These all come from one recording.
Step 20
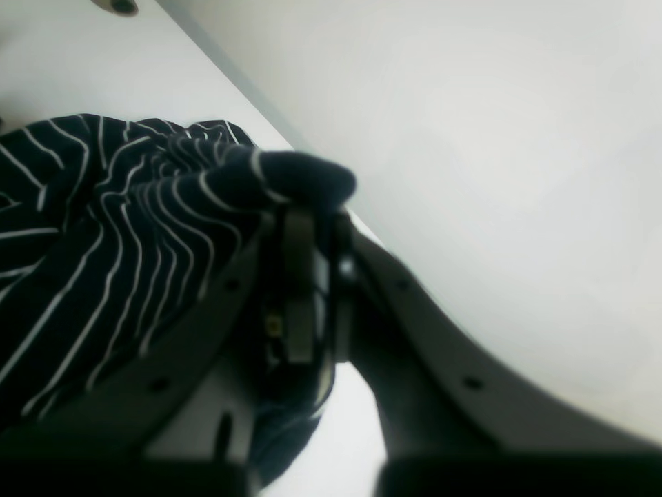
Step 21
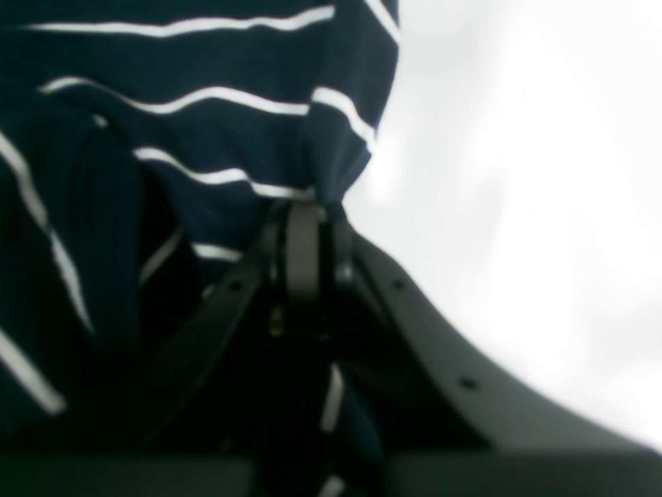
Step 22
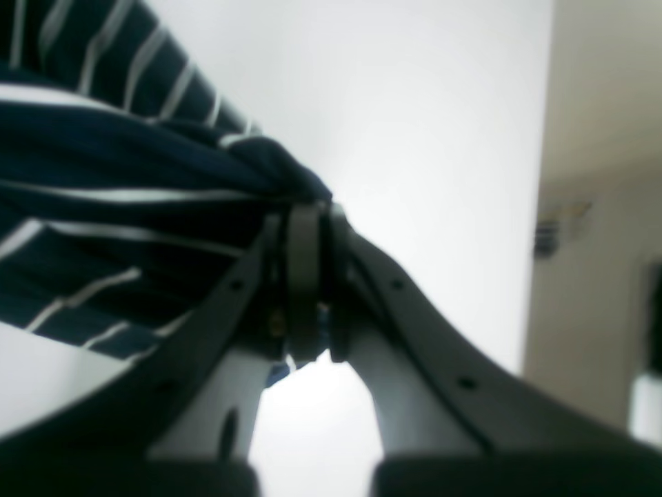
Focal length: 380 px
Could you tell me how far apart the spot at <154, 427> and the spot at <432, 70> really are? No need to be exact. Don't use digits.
forty-seven centimetres
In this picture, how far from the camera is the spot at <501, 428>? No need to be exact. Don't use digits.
five centimetres
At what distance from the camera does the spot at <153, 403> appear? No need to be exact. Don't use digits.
five centimetres
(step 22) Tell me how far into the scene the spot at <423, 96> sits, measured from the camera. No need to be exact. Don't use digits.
forty-three centimetres
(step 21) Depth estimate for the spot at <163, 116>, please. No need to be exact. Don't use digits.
thirteen centimetres
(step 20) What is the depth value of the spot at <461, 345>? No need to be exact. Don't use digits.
seven centimetres
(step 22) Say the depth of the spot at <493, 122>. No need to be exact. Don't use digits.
forty-eight centimetres
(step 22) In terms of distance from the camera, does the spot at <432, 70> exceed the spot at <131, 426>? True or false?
true
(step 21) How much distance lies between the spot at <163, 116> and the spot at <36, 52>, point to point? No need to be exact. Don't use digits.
five centimetres
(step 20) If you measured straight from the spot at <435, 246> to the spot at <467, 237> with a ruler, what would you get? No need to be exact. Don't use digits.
six centimetres
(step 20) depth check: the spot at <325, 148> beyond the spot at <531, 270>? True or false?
true
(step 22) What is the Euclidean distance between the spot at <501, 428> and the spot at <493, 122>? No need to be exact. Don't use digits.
fifty centimetres
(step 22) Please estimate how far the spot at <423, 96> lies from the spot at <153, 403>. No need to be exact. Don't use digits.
forty-four centimetres
